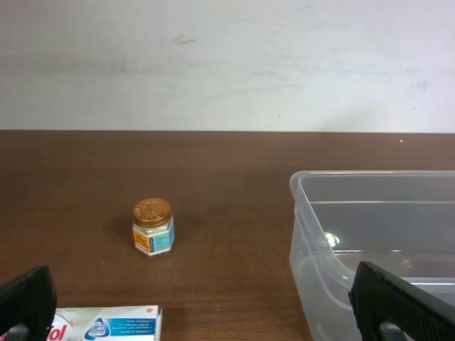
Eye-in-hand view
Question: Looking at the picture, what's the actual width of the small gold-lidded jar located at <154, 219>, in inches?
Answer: 1.7 in

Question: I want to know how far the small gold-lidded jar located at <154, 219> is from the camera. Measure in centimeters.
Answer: 31.9 cm

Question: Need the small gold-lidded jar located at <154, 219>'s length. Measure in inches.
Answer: 2.4 in

